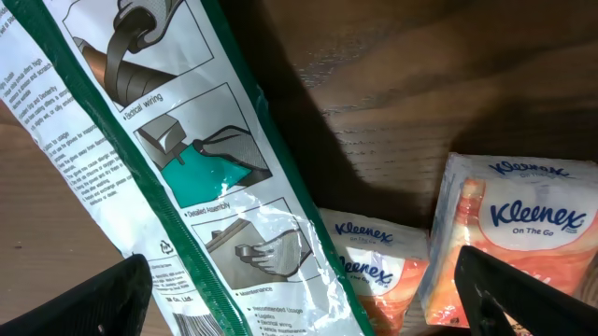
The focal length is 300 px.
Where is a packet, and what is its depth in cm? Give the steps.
Position in the image: (380, 246)
Endpoints: (348, 276), (426, 240)
Size in the image = sqrt((426 - 348)^2 + (276 - 240)^2) = 86 px
Physical size ≈ 3.8 cm
Depth = focal length * physical size / size in the image = 300 * 3.8 / 86 = 13.3 cm
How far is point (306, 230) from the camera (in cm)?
12.1
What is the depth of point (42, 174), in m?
0.178
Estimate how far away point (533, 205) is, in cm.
10.2
